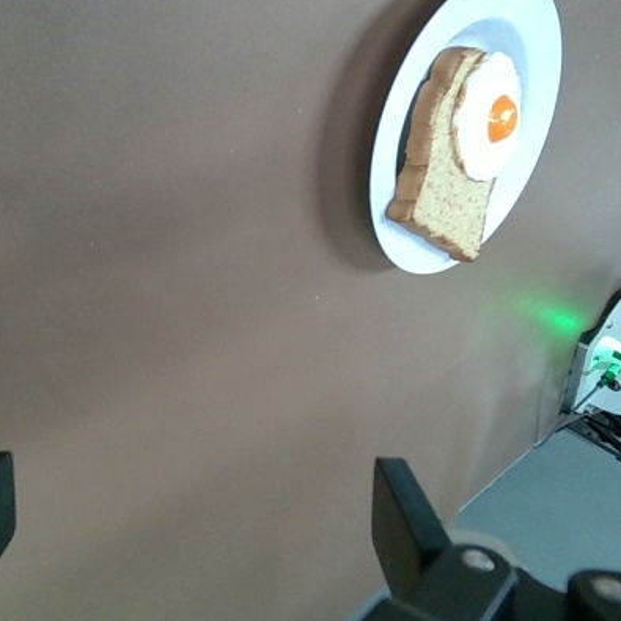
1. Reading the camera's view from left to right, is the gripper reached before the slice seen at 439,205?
Yes
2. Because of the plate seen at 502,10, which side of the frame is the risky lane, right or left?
Right
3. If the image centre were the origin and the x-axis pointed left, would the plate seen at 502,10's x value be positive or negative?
Negative
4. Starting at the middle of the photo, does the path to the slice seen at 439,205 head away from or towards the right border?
Towards
